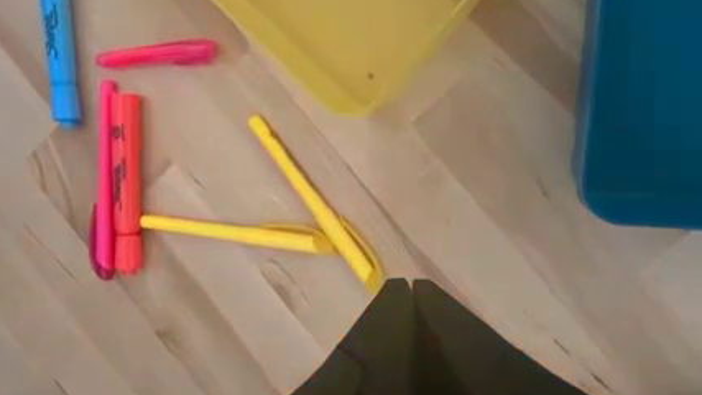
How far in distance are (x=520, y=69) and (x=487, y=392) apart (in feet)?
0.922

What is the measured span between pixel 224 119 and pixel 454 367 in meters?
0.308

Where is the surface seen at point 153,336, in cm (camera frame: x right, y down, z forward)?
(-14.1, 9.9, 37.8)

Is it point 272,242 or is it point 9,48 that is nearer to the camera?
point 272,242

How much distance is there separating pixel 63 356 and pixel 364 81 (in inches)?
11.83

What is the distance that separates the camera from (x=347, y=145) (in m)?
0.337

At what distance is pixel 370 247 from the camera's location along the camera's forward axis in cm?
33.8

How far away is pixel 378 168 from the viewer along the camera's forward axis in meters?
0.334

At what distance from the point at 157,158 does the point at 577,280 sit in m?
0.283

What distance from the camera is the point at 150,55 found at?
352 mm

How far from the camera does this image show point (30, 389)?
1.327 feet

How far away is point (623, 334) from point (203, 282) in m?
0.271

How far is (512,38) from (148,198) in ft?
0.848

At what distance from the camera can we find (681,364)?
1.001ft

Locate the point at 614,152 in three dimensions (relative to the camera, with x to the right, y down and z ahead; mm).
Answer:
(152, -26, 303)

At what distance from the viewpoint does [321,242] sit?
0.338 metres

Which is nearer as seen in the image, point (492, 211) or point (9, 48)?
point (492, 211)

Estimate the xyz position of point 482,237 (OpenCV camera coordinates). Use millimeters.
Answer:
(81, 25, 324)

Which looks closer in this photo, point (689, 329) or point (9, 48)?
point (689, 329)

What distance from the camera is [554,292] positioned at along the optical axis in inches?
12.49

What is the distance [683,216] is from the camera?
0.257 metres
